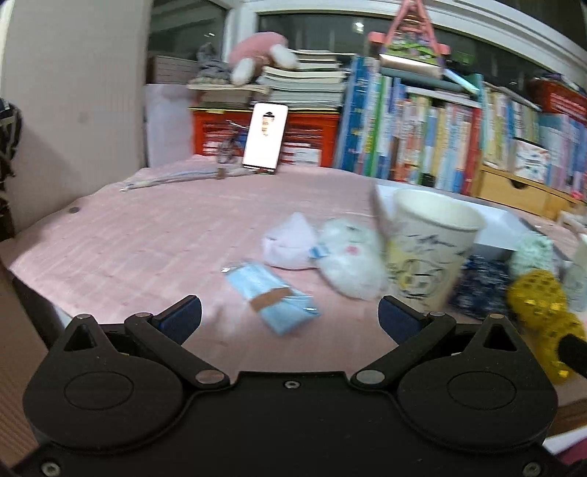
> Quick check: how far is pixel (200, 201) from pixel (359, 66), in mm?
Around 463 millimetres
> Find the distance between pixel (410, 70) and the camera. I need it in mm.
Around 539 millimetres
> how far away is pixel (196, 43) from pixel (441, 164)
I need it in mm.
Around 740 millimetres
